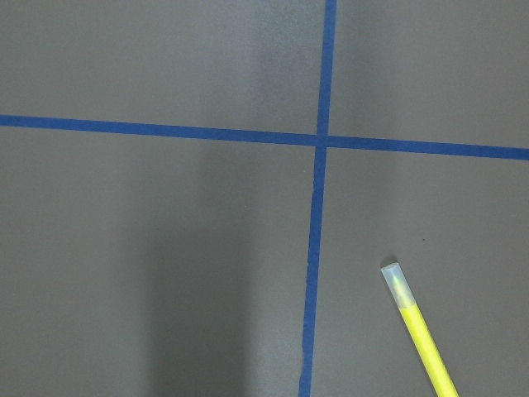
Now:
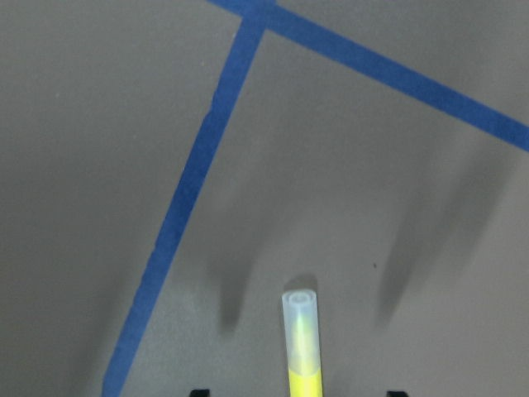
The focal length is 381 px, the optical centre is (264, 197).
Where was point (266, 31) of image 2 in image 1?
[327, 148]
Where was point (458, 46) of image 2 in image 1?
[417, 122]
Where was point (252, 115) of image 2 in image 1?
[333, 185]
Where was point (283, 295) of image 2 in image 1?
[381, 269]
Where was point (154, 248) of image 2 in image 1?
[308, 264]
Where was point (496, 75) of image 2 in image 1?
[441, 127]
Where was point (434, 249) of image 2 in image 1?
[450, 220]
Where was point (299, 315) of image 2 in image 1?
[393, 275]
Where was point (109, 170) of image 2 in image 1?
[277, 233]
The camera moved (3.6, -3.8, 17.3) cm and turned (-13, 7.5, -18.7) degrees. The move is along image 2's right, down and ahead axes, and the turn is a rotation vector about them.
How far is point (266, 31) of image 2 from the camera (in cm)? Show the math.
Same point in image 1: (327, 148)
Lens distortion: small
With the camera's turn undone = (327, 148) rotated by (13, -7.5, 18.7) degrees = (306, 75)
Parallax in y = 75 - 31 = 44 px
Pixels from centre = 75 - 197 = -122 px
Depth = (focal length · move down - pixels from centre · move ahead) / parallax = (381 · (-3.8) - (-122) · 17.3) / 44 = (-1447.8 - (-2110.6)) / 44 = 662.8 / 44 = 15.1 cm
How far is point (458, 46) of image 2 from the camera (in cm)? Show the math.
Same point in image 1: (417, 122)
Lens distortion: small
With the camera's turn undone = (417, 122) rotated by (13, -7.5, 18.7) degrees = (399, 81)
Parallax in x = 399 - 458 = -59 px
Pixels from centre = 399 - 264 = 135 px
Depth = (focal length · move right - pixels from centre · move ahead) / parallax = (381 · 3.6 - 135 · 17.3) / (-59) = (1371.6 - 2335.5) / (-59) = -963.9 / (-59) = 16.3 cm
